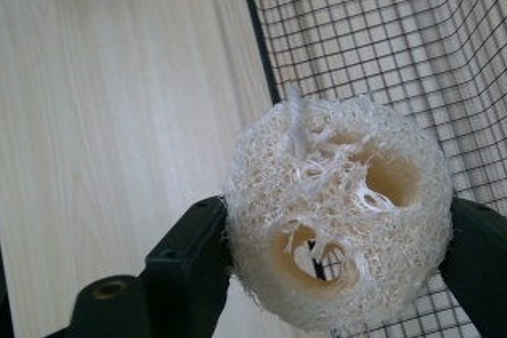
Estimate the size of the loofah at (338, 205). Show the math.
Real span ≈ 5.8 cm
Edges: (324, 330), (350, 99)
Span in pixels = sqrt((350 - 324)^2 + (330 - 99)^2) = 232 px
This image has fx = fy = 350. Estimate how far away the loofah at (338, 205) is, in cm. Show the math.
Depth = focal length * real span / span in pixels = 350 * 5.8 / 232 = 8.8 cm
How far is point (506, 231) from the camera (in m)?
0.08
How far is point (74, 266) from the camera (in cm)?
26.8
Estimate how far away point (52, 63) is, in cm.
28.9
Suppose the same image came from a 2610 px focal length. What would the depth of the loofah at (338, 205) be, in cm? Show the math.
Depth = focal length * real span / span in pixels = 2610 * 5.8 / 232 = 65.2 cm
